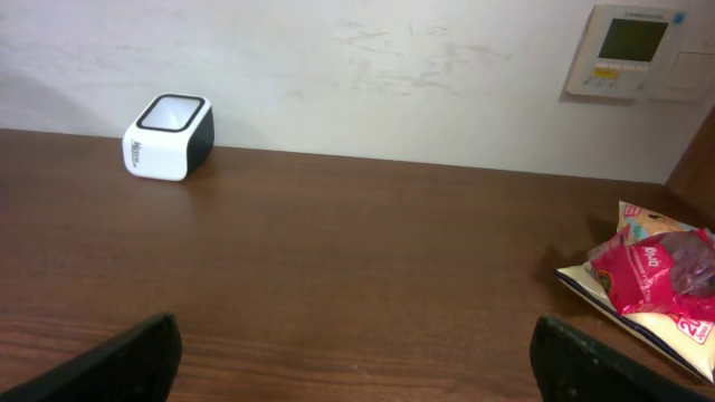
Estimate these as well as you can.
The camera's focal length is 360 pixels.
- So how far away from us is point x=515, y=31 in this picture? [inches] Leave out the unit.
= 20.9
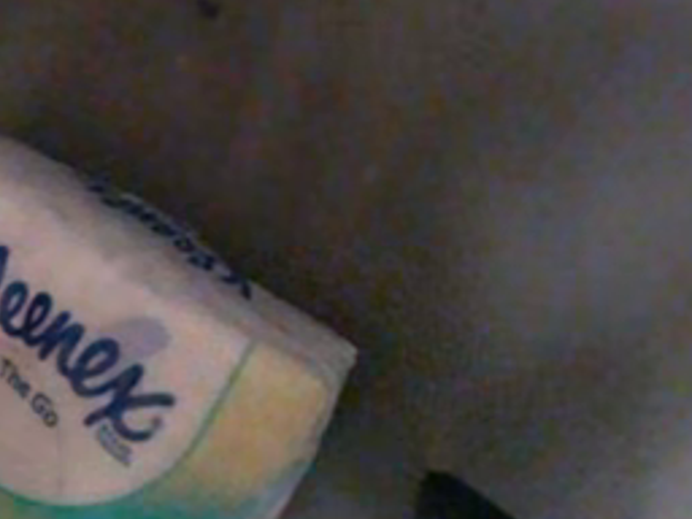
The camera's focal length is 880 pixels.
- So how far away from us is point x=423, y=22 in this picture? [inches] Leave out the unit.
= 3.9
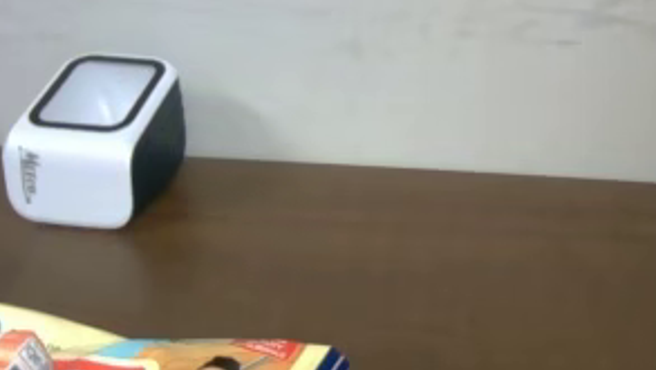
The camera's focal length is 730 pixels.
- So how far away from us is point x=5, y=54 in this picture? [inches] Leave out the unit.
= 26.2
